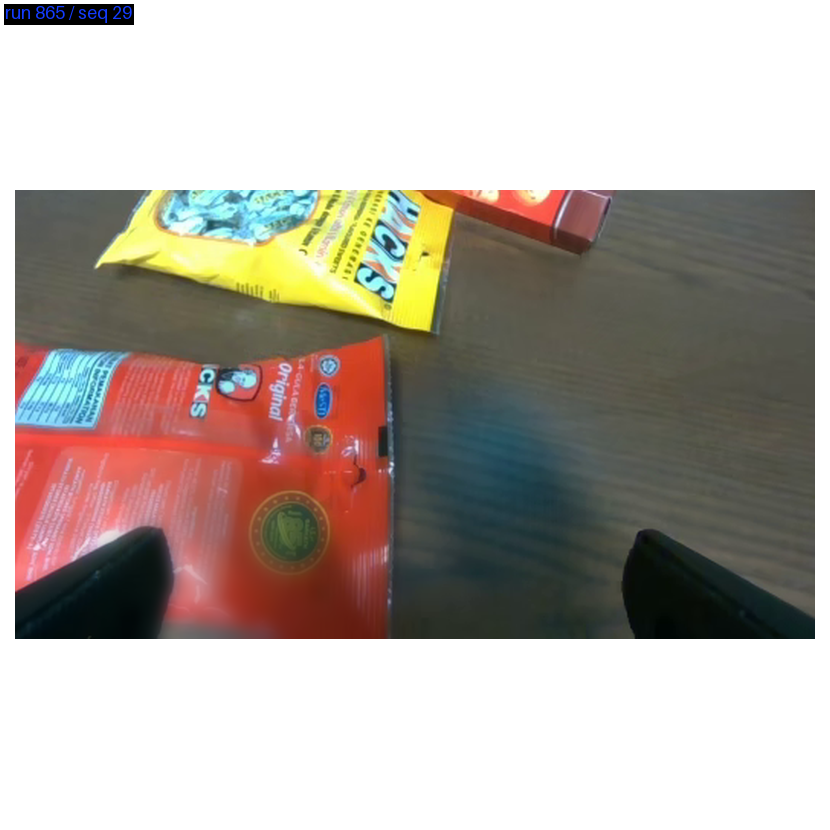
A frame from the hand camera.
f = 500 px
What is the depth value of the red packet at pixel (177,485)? It's 16.3 centimeters away.
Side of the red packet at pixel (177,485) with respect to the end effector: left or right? Hmm, left.
